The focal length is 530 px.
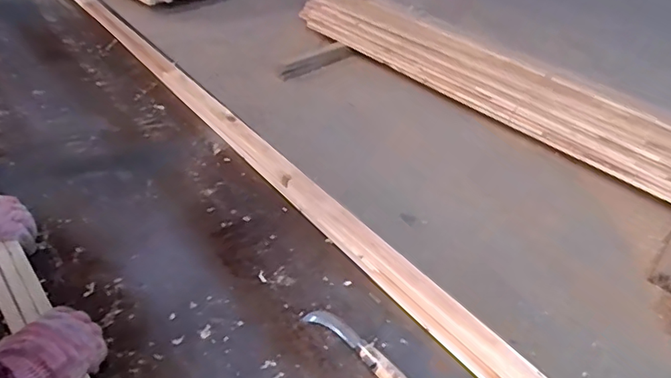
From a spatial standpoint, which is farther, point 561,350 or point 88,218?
point 561,350

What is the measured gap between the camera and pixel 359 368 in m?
0.700

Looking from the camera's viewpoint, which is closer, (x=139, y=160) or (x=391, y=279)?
(x=391, y=279)

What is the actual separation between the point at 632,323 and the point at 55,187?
1.773 metres

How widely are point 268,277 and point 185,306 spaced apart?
0.127 m

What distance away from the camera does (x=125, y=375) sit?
2.193 ft

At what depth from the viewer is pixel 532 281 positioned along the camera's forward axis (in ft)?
6.434

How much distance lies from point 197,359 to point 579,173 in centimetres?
223.8

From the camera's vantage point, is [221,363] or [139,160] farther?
[139,160]

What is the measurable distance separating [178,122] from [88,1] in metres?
0.736

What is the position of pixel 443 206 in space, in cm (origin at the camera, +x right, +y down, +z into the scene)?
(47.4, 7.6, 231.3)

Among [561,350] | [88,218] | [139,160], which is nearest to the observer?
[88,218]

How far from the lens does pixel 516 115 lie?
101.19 inches

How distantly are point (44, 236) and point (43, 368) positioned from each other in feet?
1.036

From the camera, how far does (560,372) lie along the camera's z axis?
1.610 metres

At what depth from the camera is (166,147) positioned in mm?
1066

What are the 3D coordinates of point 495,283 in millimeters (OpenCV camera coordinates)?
(589, 347, 1942)

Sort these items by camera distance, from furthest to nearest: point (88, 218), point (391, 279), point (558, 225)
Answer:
point (558, 225) → point (88, 218) → point (391, 279)

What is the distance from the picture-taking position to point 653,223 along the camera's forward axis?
87.09 inches

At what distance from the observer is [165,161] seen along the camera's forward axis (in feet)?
3.376

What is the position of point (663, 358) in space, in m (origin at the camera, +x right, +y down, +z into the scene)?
(1.043, 0.538, 1.668)

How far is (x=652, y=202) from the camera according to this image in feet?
7.647

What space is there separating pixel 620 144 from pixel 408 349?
2092 millimetres
